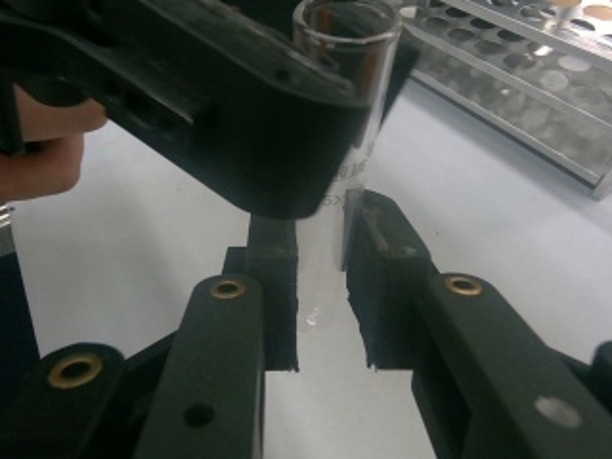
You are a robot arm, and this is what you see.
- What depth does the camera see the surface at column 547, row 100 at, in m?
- Approx. 0.246 m.
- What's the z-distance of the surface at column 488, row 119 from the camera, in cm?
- Approx. 28.5 cm.
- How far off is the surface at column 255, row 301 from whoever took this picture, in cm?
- Approx. 6.9 cm.
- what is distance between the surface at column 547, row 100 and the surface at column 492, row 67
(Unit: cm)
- Approx. 4.0 cm.
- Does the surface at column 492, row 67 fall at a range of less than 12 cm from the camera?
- No.
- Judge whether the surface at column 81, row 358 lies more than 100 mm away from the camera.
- No.
